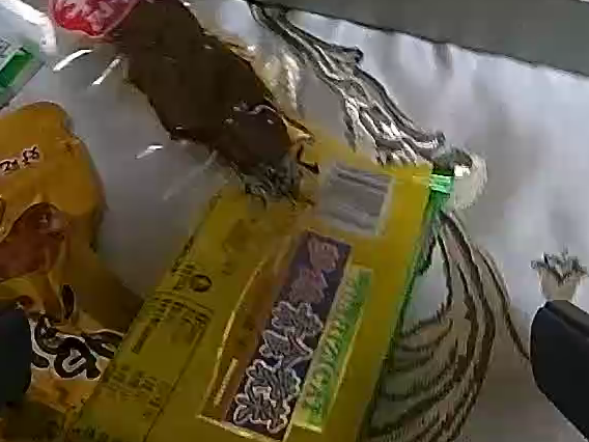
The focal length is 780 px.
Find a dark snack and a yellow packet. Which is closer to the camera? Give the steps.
Dark snack: at (208, 81), depth ≈ 18.1 cm
Yellow packet: at (260, 330), depth ≈ 15.0 cm
Compare the depths: 15.0 < 18.1
Closer to the camera: yellow packet
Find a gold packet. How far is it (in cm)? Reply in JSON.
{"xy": [11, 226], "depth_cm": 17.7}
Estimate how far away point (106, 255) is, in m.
0.175
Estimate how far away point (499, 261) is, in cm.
18.1
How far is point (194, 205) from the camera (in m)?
0.184
